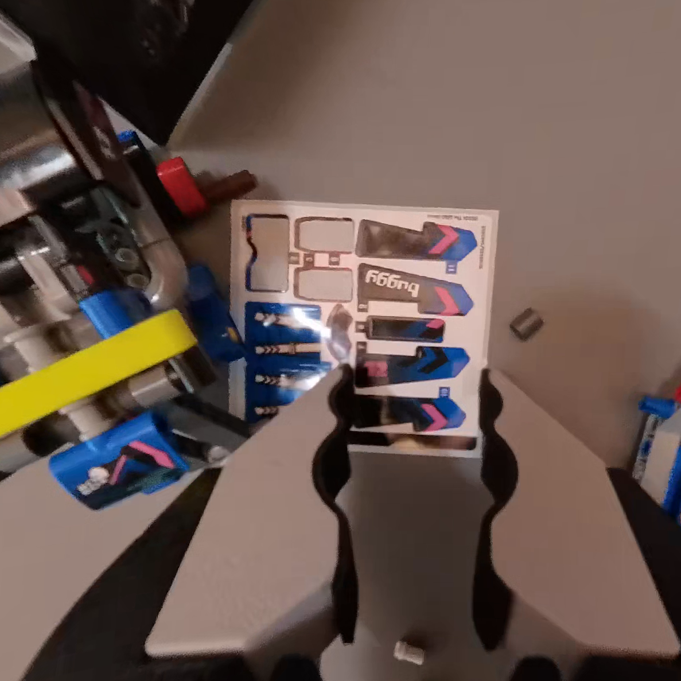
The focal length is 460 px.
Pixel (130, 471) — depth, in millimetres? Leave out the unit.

107

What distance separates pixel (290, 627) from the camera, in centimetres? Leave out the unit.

6.1

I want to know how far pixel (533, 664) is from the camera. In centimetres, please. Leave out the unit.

5.0

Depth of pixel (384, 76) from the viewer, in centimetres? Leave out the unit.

15.9

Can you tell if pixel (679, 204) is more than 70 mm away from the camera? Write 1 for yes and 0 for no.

1

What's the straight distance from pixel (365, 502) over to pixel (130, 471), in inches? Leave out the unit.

3.0

